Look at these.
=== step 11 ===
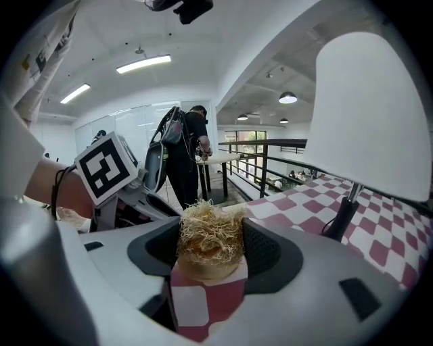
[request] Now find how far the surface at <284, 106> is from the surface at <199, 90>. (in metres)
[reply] It comes to 5.45 m.
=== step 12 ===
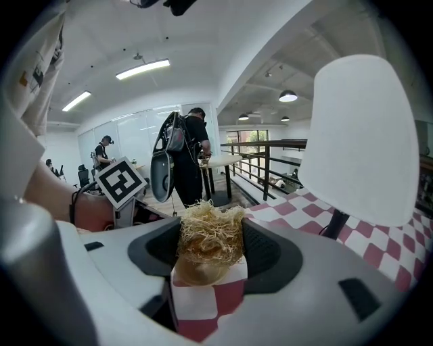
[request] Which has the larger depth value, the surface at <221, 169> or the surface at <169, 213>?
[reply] The surface at <221, 169>, it's more distant.
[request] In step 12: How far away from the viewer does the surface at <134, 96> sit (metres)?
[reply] It's roughly 2.36 m from the lens.
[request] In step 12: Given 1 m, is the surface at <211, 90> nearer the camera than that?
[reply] no
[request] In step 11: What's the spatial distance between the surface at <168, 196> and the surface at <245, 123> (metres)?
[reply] I get 5.96 m.
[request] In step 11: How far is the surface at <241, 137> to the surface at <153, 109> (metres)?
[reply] Looks like 5.64 m.
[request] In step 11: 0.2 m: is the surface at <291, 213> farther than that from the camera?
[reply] yes
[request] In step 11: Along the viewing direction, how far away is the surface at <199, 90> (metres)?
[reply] About 2.70 m.
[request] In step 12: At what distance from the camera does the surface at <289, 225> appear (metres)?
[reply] Approximately 0.26 m.
